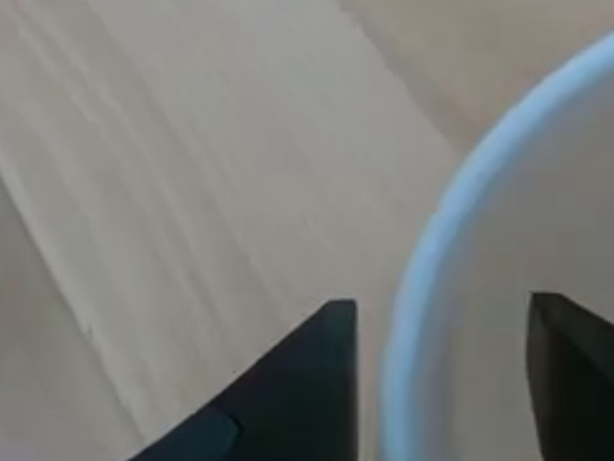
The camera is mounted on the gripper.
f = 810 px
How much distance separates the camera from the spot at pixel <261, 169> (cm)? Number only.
18.2
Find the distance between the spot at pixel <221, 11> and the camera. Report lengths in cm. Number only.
19.1
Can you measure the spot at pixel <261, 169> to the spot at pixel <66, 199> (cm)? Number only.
4.5
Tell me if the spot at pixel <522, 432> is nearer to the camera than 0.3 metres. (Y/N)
Y
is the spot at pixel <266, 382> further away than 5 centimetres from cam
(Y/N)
Y
